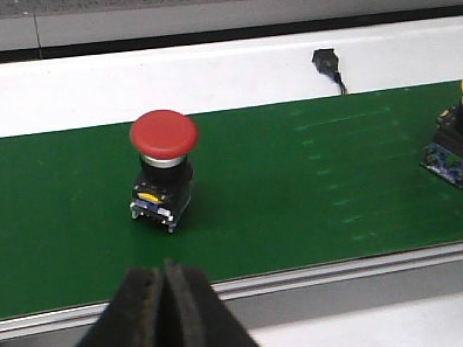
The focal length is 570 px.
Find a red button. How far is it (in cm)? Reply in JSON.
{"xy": [163, 134], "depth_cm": 31.7}
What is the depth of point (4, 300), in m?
0.34
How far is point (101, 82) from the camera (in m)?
0.57
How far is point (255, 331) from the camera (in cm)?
40.5
